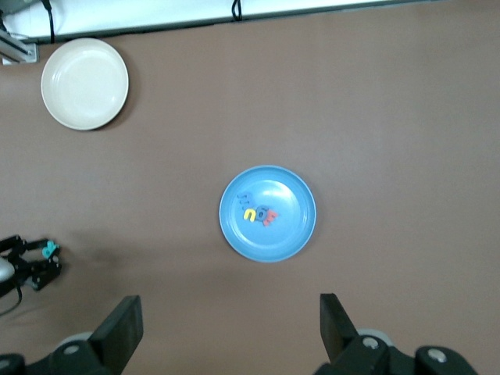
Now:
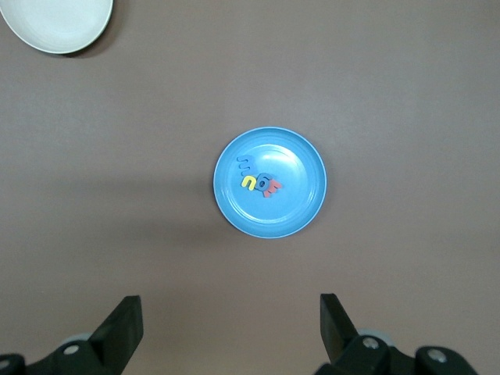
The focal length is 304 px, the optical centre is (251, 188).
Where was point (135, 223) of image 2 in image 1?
[156, 262]
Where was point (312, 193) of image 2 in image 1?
[304, 218]
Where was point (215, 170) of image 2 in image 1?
[219, 208]
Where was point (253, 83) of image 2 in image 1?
[244, 132]
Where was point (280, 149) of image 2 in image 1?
[273, 183]
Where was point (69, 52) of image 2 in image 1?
[95, 127]
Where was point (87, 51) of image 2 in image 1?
[110, 124]
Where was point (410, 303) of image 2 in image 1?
[411, 309]
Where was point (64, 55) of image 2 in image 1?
[92, 130]
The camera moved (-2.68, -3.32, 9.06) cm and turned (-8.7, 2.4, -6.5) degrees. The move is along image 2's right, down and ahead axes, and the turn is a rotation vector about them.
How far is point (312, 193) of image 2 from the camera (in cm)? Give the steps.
In image 1: (304, 218)
Lens distortion: small
With the camera's turn undone = (304, 218) rotated by (8.7, -2.4, 6.5) degrees = (290, 177)
Disparity in x = 290 - 312 = -22 px
Pixels from centre = 290 - 251 = 39 px
Depth = (focal length × move right - pixels from centre × move ahead) / disparity = (304 × (-2.68) - 39 × 9.06) / (-22) = (-814.72 - 353.34) / (-22) = -1168.06 / (-22) = 53.1 cm
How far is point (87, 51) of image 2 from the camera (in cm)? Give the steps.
In image 1: (110, 124)
Lens distortion: small
With the camera's turn undone = (110, 124) rotated by (8.7, -2.4, 6.5) degrees = (98, 54)
Disparity in x = 98 - 87 = 11 px
Pixels from centre = 98 - 251 = -153 px
Depth = (focal length × move right - pixels from centre × move ahead) / disparity = (304 × (-2.68) - (-153) × 9.06) / 11 = (-814.72 - (-1386.18)) / 11 = 571.46 / 11 = 52.0 cm
